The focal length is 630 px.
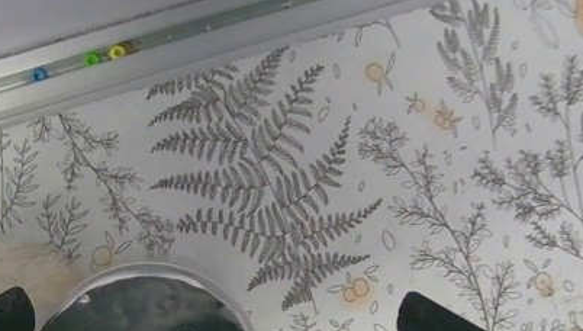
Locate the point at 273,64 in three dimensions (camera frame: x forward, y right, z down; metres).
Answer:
(0.311, -0.010, -0.049)

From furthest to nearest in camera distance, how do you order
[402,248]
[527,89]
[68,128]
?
[527,89] > [402,248] > [68,128]

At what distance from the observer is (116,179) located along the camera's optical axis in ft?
0.953

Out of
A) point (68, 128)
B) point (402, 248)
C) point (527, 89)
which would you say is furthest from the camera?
point (527, 89)

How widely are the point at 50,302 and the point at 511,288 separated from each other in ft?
0.738

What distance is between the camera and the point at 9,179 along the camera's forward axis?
282 millimetres

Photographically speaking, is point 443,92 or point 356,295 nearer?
point 356,295

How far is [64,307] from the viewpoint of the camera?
0.453 ft

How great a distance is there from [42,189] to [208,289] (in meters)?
0.170

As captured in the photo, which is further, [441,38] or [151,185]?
[441,38]

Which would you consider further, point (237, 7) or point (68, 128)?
point (237, 7)

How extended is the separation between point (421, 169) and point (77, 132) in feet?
0.551

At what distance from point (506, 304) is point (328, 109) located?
13.1 cm

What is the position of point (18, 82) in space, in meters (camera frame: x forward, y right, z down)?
(0.335, -0.151, -0.046)

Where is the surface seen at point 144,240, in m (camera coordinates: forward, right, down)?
(0.289, -0.070, 0.035)

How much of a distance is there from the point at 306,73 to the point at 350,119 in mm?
31

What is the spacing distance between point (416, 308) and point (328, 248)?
0.166m

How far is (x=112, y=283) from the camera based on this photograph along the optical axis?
0.463 ft

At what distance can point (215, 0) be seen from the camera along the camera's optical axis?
345 mm

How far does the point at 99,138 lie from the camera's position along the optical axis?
11.48 inches

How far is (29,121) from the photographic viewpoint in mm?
288

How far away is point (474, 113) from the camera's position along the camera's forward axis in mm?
325

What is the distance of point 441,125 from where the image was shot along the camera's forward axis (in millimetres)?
322
